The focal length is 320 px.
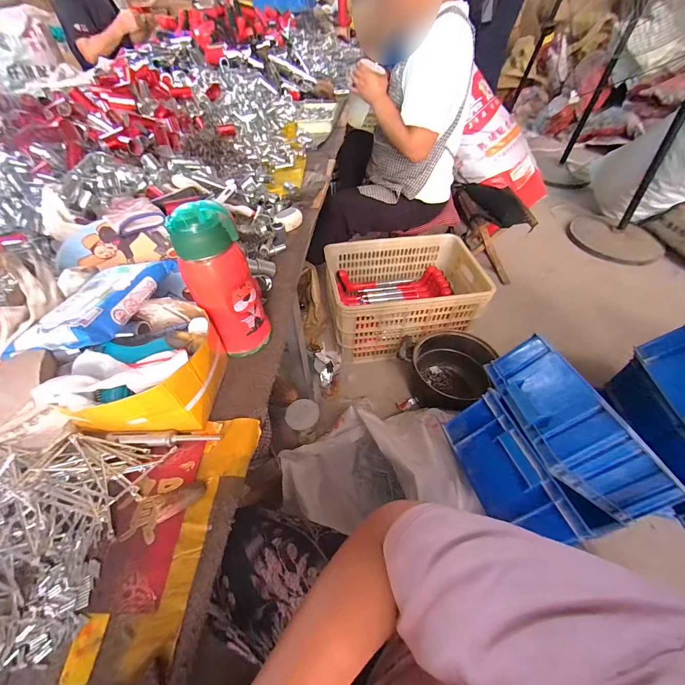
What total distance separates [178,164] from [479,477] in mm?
933

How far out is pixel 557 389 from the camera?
0.64 m

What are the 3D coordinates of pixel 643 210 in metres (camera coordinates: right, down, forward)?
(1.556, -0.684, 1.677)

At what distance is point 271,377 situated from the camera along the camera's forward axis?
0.47m

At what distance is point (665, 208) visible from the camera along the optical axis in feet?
5.31

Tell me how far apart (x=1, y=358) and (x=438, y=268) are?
50.52 inches

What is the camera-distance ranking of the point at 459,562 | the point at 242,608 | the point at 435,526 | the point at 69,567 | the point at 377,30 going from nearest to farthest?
the point at 459,562 < the point at 435,526 < the point at 69,567 < the point at 242,608 < the point at 377,30

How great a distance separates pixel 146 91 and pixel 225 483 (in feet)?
3.88

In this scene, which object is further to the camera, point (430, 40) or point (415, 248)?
point (415, 248)

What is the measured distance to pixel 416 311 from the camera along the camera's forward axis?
1.06 metres

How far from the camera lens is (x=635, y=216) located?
1742 mm

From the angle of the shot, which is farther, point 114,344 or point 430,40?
point 430,40

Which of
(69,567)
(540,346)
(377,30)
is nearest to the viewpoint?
(69,567)

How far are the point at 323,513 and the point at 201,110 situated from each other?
1.19 metres

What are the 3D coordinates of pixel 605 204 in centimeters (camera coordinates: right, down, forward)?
(155.8, -81.8, 192.2)

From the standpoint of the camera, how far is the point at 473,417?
70.3 cm

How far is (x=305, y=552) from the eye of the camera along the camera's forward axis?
0.43 metres

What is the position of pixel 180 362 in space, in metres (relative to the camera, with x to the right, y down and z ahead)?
(-0.175, 0.022, 0.351)

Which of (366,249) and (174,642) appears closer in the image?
(174,642)

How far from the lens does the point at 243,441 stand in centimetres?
39.3

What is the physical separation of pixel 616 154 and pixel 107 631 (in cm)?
262.2

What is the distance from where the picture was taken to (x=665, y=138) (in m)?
1.47

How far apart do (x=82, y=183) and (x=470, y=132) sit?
1.58 meters
